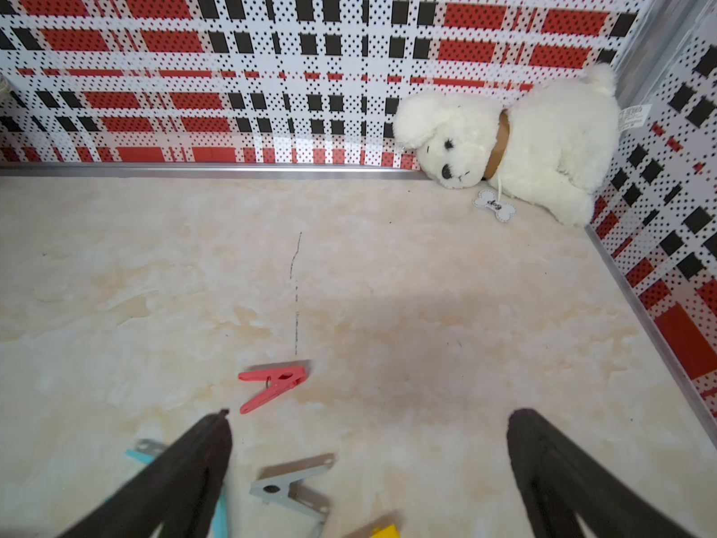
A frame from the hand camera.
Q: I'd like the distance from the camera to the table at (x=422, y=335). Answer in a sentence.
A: I'd say 11.7 in.
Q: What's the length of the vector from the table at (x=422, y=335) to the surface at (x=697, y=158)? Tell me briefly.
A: About 13.3 in.
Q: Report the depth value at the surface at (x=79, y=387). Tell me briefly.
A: Roughly 10.6 in from the viewpoint.
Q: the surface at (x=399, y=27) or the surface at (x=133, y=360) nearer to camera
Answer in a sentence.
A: The surface at (x=133, y=360) is closest.
